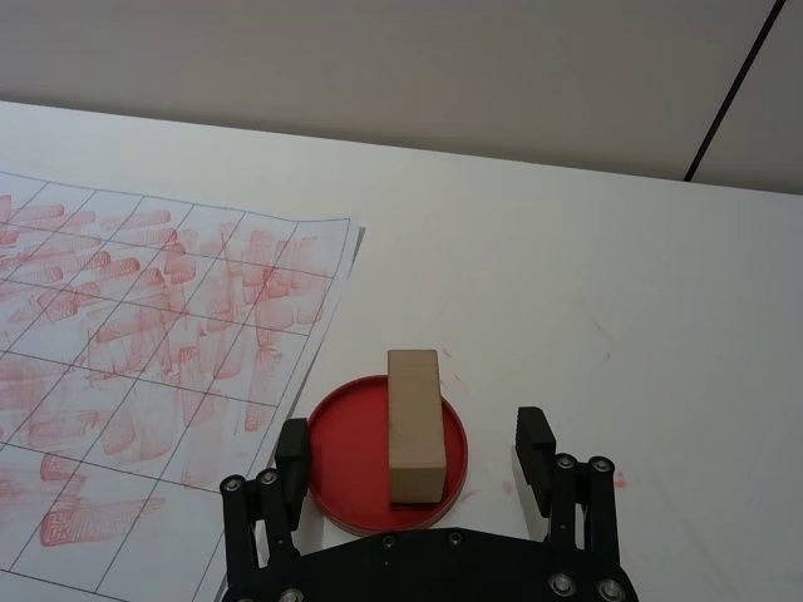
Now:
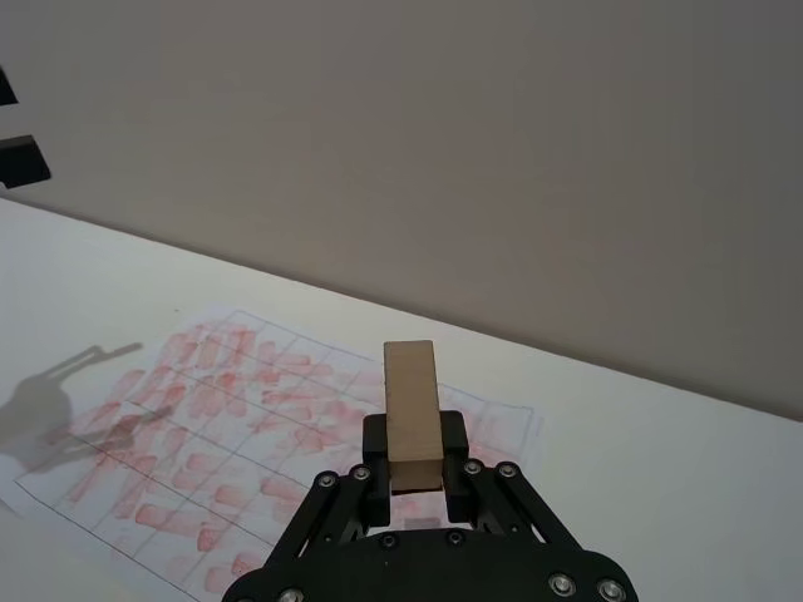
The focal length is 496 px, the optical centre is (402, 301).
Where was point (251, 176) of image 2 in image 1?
out of view
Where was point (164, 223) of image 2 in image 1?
out of view
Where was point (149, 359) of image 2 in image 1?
out of view
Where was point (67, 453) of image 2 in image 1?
out of view
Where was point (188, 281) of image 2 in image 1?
out of view
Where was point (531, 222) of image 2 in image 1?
out of view
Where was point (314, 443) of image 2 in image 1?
[65, 306]
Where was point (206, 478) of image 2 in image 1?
out of view
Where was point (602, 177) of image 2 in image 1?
out of view
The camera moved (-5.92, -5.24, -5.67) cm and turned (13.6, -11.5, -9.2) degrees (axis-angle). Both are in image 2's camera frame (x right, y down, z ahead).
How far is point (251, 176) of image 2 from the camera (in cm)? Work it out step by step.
Same point in image 1: out of view, so can't triangulate
Estimated depth ~ 44.6 cm
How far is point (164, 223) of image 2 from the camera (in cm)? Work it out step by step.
Same point in image 1: out of view, so can't triangulate
Estimated depth ~ 53.8 cm
